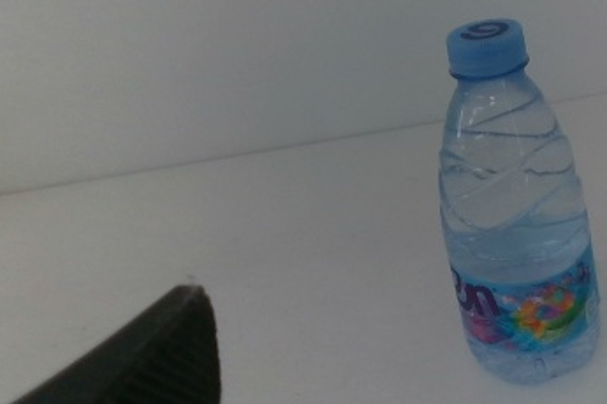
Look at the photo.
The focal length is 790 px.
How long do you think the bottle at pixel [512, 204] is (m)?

Probably 0.167 meters.

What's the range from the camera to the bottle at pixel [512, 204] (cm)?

Around 33.2 centimeters.

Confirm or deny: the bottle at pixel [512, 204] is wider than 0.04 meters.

yes

